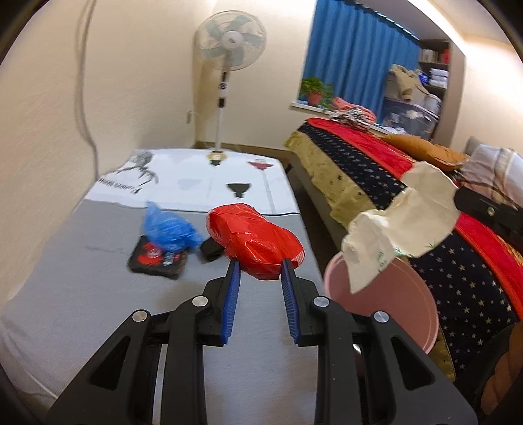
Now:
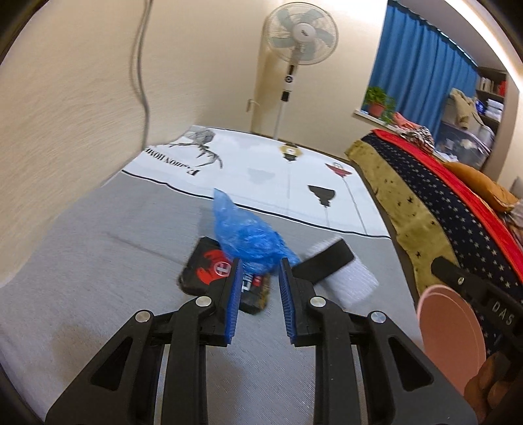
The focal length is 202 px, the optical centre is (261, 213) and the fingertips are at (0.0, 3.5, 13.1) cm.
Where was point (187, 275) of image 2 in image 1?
[132, 261]
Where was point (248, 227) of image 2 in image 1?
[167, 222]
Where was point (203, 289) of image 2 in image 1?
[143, 268]
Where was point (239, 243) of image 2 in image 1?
[159, 233]
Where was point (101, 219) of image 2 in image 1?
[74, 236]
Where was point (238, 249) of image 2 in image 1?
[159, 237]
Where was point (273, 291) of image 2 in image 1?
[190, 264]
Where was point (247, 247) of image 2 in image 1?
[165, 235]
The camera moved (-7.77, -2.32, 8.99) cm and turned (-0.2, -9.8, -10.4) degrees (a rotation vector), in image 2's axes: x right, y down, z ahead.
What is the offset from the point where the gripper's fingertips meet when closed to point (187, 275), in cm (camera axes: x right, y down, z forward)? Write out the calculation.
In image 1: (132, 261)
Lens distortion: large, but it mostly cancels out here
Without the rotation = (132, 261) rotated by (0.2, 9.8, 10.4) degrees = (170, 237)
Shift in y = 237 − 275 = -38 px
Pixels from centre = 237 − 213 = 24 px
Depth = (focal length × move down − pixels from centre × move ahead) / shift = (202 × (-2.32) − 24 × 8.99) / (-38) = (-468.64 − 215.76) / (-38) = -684.4 / (-38) = 18.0 cm
Right of the camera ≈ -7.2 cm
Down from the camera ≈ 5.9 cm
From the fingertips = (right, down, depth) − fingertips = (-7.2, 5.9, 18.0) − (0.0, 3.5, 13.1) = (-7.2, 2.4, 4.9) cm
Between the fingers? no
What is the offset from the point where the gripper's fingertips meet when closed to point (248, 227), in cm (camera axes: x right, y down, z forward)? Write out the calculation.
In image 1: (167, 222)
Lens distortion: too large to triangulate
Depth by eye ≈ 20.3 cm
Right of the camera = (x − centre x) × depth / focal length = (248 − 261) × 20.3 / 202 = -1.3 cm
Down from the camera = (y − centre y) × depth / focal length = (227 − 213) × 20.3 / 202 = 1.4 cm
From the fingertips = (right, down, depth) − fingertips = (-1.3, 1.4, 20.3) − (0.0, 3.5, 13.1) = (-1.3, -2.1, 7.2) cm
Between the fingers? no
